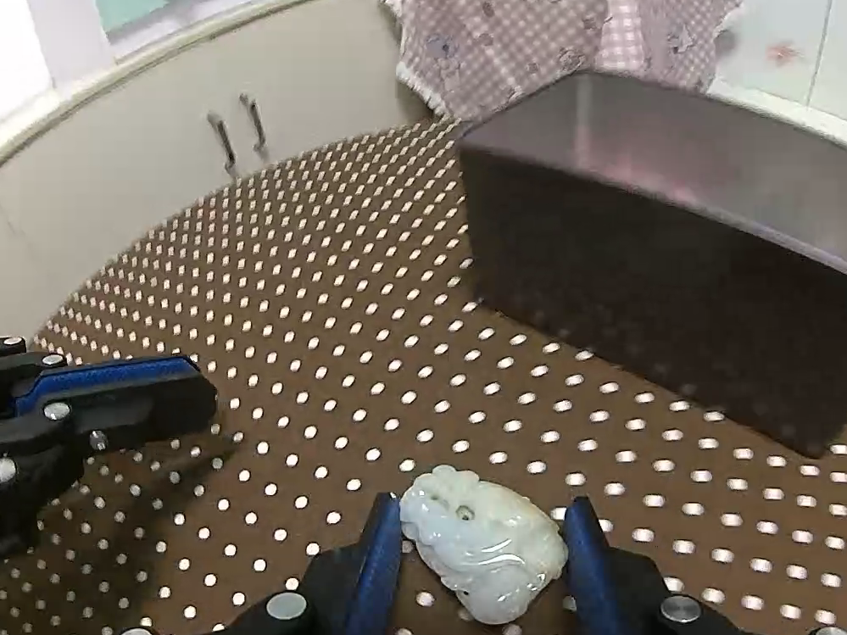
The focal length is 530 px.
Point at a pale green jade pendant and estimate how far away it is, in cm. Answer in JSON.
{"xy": [482, 556], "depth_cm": 11.1}
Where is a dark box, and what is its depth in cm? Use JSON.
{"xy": [668, 302], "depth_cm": 14.1}
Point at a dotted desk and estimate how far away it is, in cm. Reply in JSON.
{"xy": [397, 353], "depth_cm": 18.4}
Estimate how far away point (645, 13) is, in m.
0.72
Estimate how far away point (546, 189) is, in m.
0.14
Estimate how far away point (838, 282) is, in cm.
10.2
